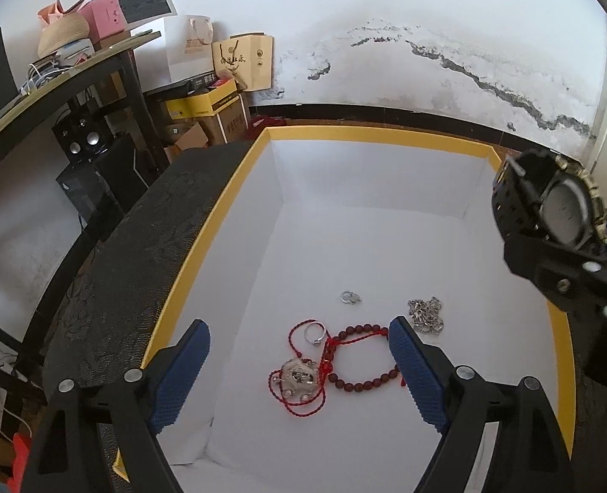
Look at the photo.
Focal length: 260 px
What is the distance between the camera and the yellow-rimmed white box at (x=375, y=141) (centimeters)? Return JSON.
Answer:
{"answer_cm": 23}
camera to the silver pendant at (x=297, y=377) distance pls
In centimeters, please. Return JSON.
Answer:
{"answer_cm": 19}
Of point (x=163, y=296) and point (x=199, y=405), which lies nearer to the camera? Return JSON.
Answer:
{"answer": "point (x=199, y=405)"}
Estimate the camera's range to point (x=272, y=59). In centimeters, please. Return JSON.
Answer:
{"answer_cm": 119}
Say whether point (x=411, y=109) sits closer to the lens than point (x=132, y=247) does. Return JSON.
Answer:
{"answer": false}
